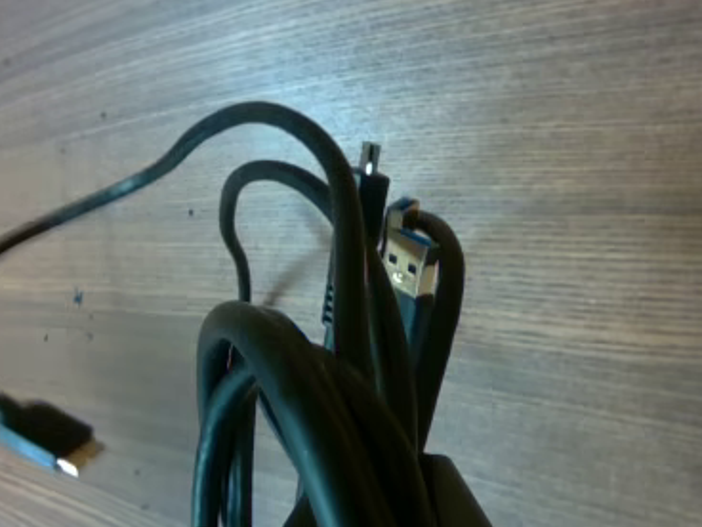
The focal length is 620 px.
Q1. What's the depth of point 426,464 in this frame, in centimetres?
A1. I'd say 8.6 centimetres.

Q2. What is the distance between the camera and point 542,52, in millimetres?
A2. About 218 millimetres from the camera.

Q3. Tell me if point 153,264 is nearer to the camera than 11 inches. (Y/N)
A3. N

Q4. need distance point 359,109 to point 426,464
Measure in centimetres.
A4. Best guess: 20.2 centimetres.

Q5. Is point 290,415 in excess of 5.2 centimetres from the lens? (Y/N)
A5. Y

